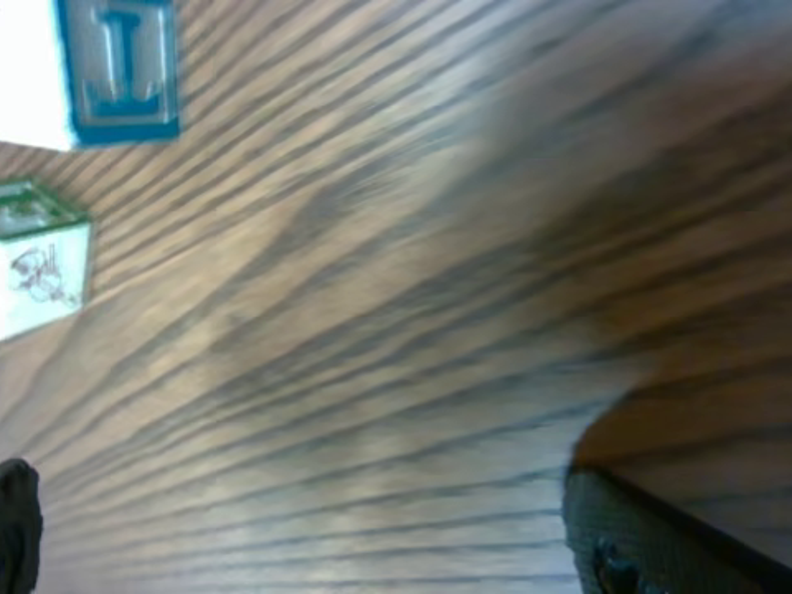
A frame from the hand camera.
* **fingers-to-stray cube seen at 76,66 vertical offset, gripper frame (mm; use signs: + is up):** 69
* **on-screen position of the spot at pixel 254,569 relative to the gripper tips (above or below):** below
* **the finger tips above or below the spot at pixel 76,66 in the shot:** below
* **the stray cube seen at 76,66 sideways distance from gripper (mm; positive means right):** -43
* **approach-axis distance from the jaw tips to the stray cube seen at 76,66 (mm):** 32
